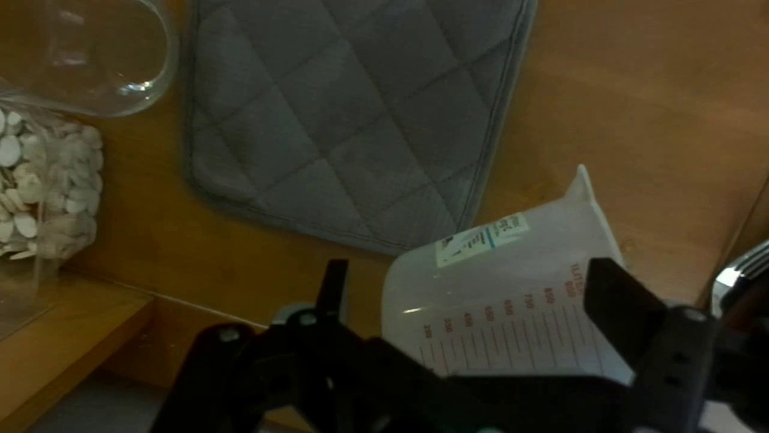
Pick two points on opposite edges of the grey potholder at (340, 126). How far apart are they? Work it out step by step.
True size ~ 21.0 cm
Endpoints: (187, 126), (501, 126)
Size in pixels = 501 - 187 = 314 px
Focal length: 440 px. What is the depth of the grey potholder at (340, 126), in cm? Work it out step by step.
Distance from the camera = focal length * true size / size in pixels = 440 * 21.0 / 314 = 29.4 cm
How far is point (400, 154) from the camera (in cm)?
28.9
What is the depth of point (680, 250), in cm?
29.6
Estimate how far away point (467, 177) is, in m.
0.290
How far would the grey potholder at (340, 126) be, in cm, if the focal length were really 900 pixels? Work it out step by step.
Distance from the camera = focal length * true size / size in pixels = 900 * 21.0 / 314 = 60.2 cm
